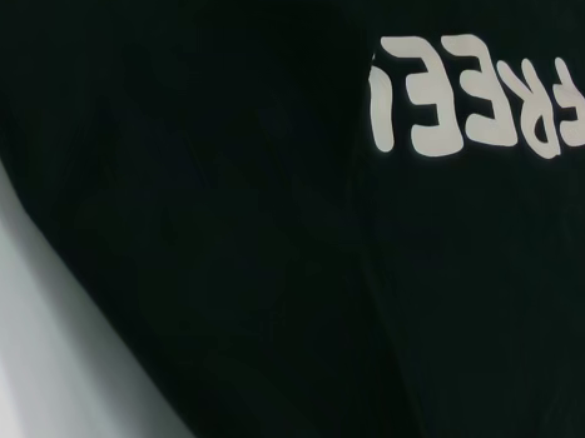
Please report the distance between the lens and the spot at pixel (446, 267). [meters] Reply in plain English. -> Depth: 0.293 m.
Where along the depth axis is the spot at pixel (551, 418), counting from the camera, in meters? Reply in plain English. -> The depth is 0.301 m.
How far away does the spot at pixel (336, 159) sit from the point where this was shot, in meters? Reply in plain English. -> Looks like 0.273 m.
Which is the far one, the spot at pixel (218, 149) or the spot at pixel (46, 89)? Reply in plain English. -> The spot at pixel (218, 149) is further.
